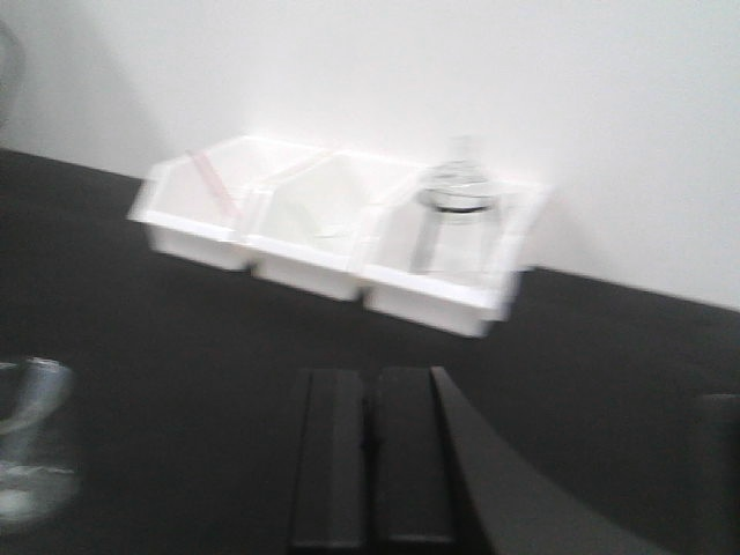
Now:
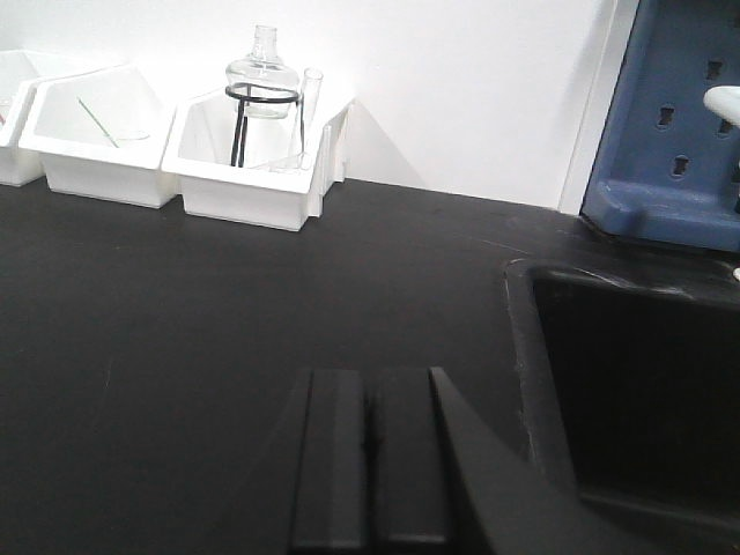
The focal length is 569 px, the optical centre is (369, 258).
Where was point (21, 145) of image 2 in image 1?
[248, 243]
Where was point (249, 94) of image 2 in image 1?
[445, 203]
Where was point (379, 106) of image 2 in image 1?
[573, 199]
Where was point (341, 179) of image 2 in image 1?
[527, 269]
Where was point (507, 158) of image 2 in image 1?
[719, 260]
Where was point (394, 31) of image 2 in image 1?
[595, 127]
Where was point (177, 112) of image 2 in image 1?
[377, 220]
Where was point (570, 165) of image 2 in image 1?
out of view
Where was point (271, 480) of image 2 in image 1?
on the gripper
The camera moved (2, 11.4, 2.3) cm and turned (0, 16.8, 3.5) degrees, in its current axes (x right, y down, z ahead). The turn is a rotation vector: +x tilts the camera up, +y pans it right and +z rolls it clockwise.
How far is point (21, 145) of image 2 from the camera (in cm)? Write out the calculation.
In image 1: (248, 243)
Lens distortion: small
Corrected for the turn = (248, 243) rotated by (0, -16.8, -3.5) degrees = (55, 255)
Shift in y = 255 - 145 = 110 px
Pixels from centre = 255 - 258 = -3 px
Depth = (focal length * move down - pixels from centre * move ahead) / shift = (569 * 11.4 - (-3) * 2.3) / 110 = (6486.6 - (-6.9)) / 110 = 6493.5 / 110 = 59.0 cm
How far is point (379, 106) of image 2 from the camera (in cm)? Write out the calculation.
In image 1: (573, 199)
Lens distortion: small
Corrected for the turn = (573, 199) rotated by (0, -16.8, -3.5) degrees = (394, 196)
Shift in y = 196 - 106 = 90 px
Pixels from centre = 196 - 258 = -62 px
Depth = (focal length * move down - pixels from centre * move ahead) / shift = (569 * 11.4 - (-62) * 2.3) / 90 = (6486.6 - (-142.6)) / 90 = 6629.2 / 90 = 73.7 cm
